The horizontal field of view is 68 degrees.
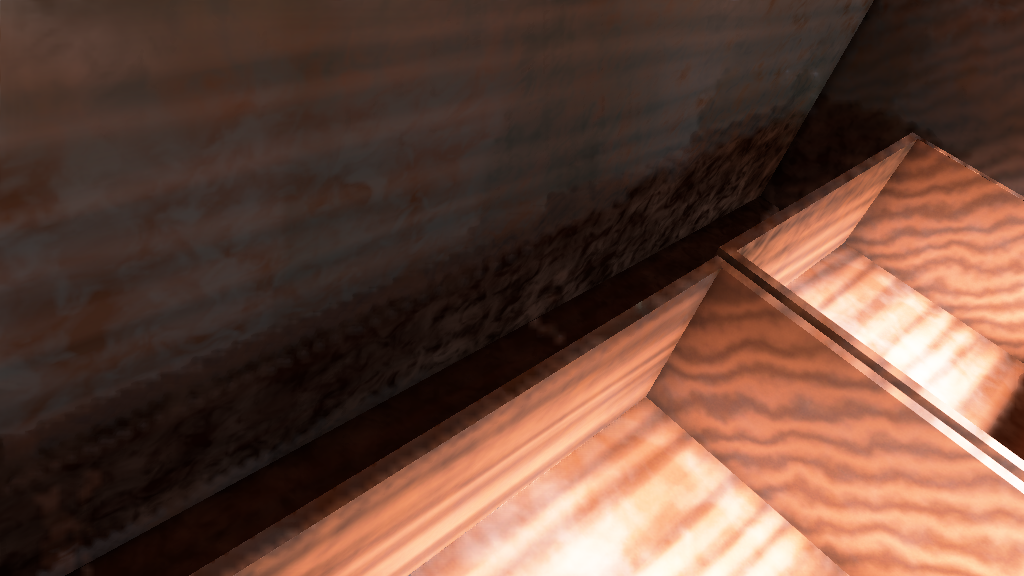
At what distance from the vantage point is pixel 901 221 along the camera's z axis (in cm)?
130.4

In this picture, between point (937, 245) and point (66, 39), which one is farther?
point (937, 245)

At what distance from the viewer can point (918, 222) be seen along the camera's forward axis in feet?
4.218

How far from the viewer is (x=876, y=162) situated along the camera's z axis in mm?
1131

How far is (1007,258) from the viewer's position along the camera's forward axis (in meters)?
1.210

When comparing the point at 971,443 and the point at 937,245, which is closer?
the point at 971,443

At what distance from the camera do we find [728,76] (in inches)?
41.25

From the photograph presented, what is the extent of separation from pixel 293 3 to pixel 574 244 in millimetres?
611

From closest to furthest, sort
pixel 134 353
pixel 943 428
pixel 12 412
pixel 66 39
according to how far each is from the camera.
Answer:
pixel 66 39, pixel 12 412, pixel 134 353, pixel 943 428

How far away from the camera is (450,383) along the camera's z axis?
3.197 feet

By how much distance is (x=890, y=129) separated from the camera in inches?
52.54

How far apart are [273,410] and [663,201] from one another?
682 millimetres

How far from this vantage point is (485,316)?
3.214ft

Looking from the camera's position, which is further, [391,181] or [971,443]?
[971,443]

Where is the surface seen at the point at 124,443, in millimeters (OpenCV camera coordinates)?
(-326, 131, 634)

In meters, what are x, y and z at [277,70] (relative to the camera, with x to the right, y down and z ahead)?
(-0.157, -0.146, 0.505)

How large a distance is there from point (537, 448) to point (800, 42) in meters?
0.794

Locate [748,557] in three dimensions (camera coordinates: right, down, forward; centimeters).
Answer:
(26.0, 29.6, 82.9)

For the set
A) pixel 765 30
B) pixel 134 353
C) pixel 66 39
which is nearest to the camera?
pixel 66 39

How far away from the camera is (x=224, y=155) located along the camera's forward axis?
20.42 inches

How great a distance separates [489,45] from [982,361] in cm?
102.4

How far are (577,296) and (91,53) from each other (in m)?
0.837

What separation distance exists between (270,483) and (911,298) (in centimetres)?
109.0
